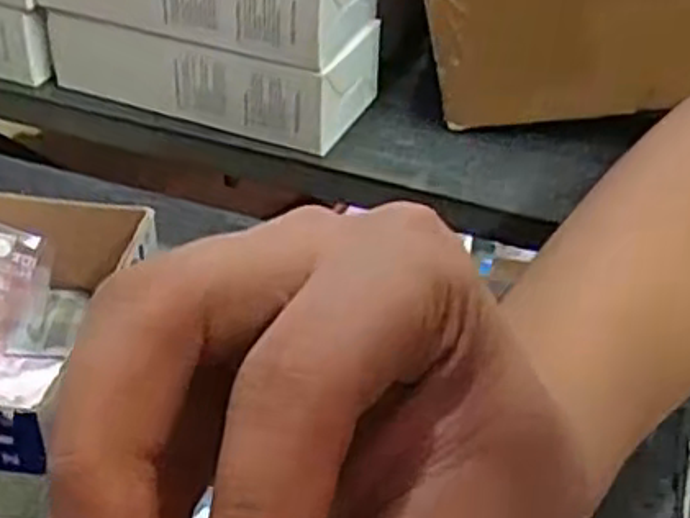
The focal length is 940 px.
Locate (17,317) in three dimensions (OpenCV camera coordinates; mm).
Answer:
(-109, 20, 316)

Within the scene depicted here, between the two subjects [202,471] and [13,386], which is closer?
[202,471]

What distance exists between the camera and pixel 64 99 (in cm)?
48.3

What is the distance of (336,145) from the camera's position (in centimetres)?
44.2

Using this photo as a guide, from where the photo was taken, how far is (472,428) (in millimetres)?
172

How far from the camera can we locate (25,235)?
0.319m

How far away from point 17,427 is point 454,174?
0.830ft

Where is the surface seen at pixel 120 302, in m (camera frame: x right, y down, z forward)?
(-0.035, 0.007, 0.148)

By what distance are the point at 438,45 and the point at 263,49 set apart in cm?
8.4

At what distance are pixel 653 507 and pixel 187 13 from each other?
286 millimetres

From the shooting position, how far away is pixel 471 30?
0.440 m

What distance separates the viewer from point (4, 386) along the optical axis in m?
0.298

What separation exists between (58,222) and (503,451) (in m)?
0.194

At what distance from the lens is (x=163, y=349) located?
145mm

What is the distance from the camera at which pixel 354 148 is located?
0.449 meters

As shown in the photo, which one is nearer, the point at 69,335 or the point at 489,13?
the point at 69,335

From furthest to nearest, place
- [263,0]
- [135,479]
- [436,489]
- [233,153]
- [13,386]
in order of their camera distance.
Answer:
[233,153] → [263,0] → [13,386] → [436,489] → [135,479]

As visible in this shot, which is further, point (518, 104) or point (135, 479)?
point (518, 104)

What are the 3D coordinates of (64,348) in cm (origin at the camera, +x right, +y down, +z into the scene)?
(-9.2, 3.0, 31.1)

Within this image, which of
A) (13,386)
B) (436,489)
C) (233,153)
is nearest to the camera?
(436,489)

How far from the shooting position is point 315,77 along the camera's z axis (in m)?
0.420

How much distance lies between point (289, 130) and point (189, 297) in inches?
11.75

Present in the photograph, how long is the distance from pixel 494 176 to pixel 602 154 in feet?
0.175
